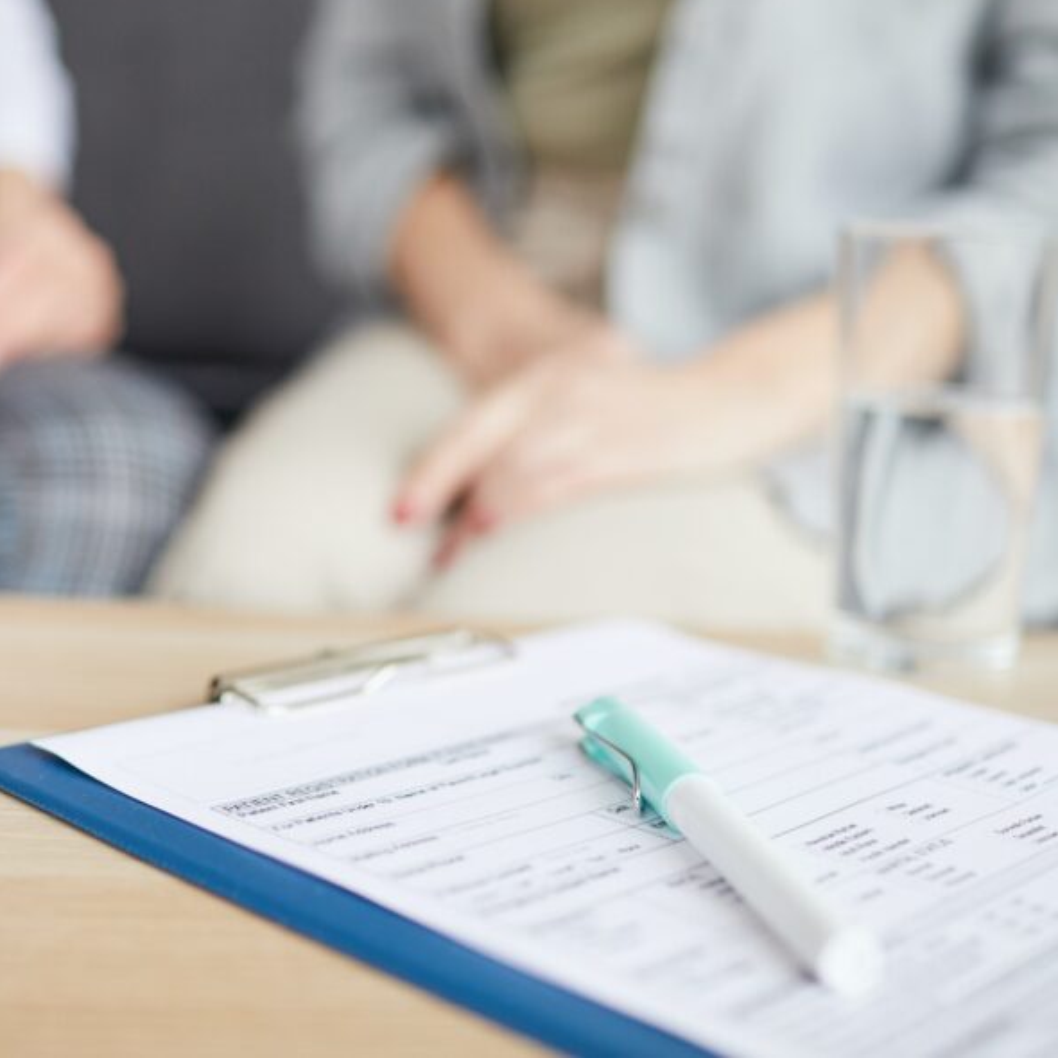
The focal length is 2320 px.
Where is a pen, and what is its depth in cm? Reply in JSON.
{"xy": [730, 845], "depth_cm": 58.5}
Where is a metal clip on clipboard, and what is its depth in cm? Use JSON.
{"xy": [361, 669], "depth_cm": 74.5}
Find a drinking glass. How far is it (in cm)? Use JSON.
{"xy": [936, 440], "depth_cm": 83.6}
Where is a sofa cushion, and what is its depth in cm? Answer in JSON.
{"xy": [190, 97], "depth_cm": 165.5}
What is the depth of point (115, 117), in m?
1.658
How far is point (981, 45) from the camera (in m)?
1.179
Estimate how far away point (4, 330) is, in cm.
119.1
